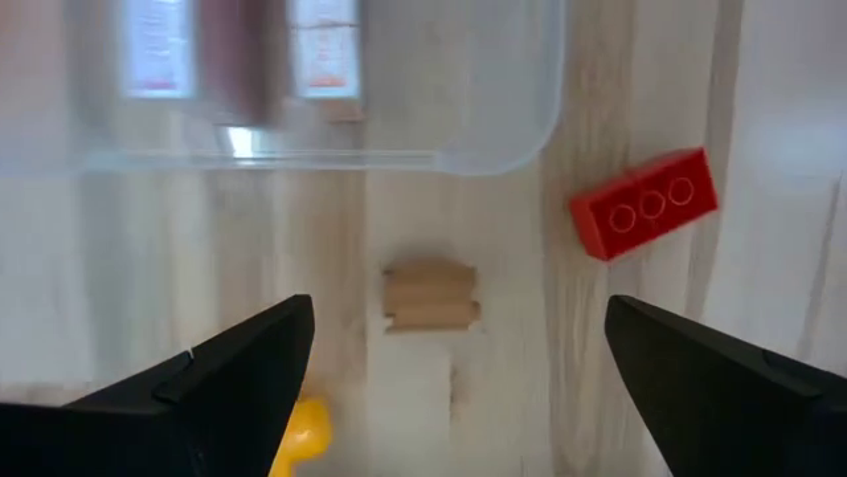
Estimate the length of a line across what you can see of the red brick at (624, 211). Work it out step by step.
Physical span ≈ 6.8 cm
Edge pixels: (578, 233), (709, 174)
Span in pixels = √((709 - 578)² + (233 - 174)²) = 144 px
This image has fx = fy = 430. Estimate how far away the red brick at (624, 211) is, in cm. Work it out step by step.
Distance from the camera = focal length · physical span / span in pixels = 430 · 6.8 / 144 = 20.3 cm
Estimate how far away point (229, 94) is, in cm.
19.5
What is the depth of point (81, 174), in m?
0.192
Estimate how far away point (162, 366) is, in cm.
6.8
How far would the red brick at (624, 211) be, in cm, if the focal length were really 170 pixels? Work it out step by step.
Distance from the camera = focal length · physical span / span in pixels = 170 · 6.8 / 144 = 8.0 cm
